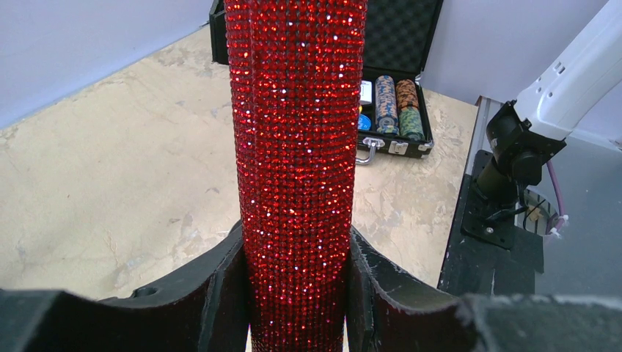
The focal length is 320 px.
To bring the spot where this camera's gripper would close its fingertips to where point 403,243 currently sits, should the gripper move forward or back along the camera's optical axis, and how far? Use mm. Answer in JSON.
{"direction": "forward", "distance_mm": 289}

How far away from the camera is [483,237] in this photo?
0.443 m

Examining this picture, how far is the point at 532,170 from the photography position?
409 mm

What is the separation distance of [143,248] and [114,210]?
0.079 meters

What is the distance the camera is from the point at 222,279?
83mm

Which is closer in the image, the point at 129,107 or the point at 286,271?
the point at 286,271

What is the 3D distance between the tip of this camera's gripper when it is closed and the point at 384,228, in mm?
323

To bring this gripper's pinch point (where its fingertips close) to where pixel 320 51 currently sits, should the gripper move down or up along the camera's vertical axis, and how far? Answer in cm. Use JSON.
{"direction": "up", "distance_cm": 5.5}

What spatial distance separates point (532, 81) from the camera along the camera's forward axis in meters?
0.637

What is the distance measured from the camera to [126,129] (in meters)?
0.535

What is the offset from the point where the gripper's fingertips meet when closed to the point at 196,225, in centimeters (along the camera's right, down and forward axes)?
(-15.2, 3.9, 27.5)

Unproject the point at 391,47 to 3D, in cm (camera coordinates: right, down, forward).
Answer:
(15.6, -27.1, 64.9)

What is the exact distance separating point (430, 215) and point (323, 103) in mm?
435

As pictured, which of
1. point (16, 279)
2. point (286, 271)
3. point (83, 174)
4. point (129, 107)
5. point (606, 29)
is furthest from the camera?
point (129, 107)

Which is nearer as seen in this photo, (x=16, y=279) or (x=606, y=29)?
(x=606, y=29)

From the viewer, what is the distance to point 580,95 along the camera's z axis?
0.342 meters

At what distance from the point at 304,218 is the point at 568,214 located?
570 mm

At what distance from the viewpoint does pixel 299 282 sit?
0.306ft

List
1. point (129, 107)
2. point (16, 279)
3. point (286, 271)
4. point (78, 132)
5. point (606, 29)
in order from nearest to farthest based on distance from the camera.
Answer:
point (286, 271) → point (606, 29) → point (16, 279) → point (78, 132) → point (129, 107)

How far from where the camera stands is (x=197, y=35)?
78.7 cm

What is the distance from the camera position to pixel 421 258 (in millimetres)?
423

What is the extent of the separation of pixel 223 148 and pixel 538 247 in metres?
0.500

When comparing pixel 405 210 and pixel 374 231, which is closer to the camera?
pixel 374 231

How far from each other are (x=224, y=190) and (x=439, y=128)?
0.427 m

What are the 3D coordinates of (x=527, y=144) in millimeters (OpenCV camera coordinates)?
(266, -43, 393)

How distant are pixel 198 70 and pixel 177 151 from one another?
10.07 inches

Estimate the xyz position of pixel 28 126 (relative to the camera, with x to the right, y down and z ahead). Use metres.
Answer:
(-0.477, -0.087, 0.518)
